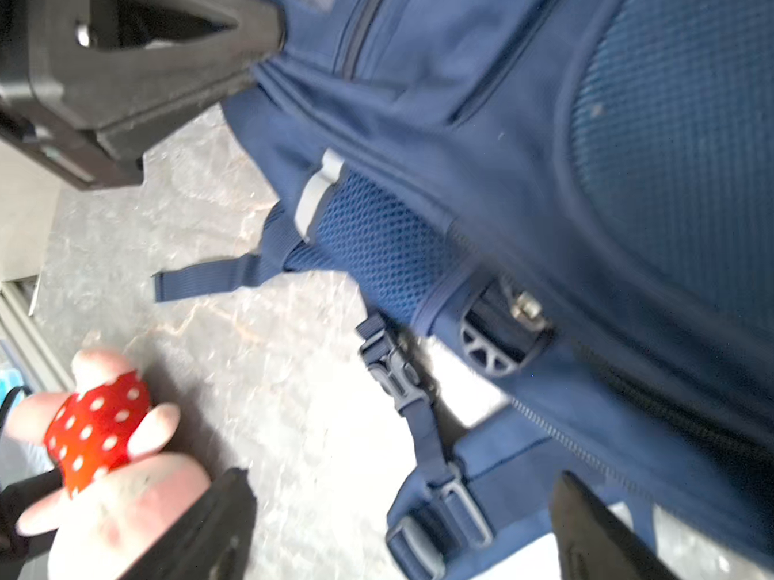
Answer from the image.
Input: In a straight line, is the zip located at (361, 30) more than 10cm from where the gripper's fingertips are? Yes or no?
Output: yes
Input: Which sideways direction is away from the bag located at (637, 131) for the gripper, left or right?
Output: left
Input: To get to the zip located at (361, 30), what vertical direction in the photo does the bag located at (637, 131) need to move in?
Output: up
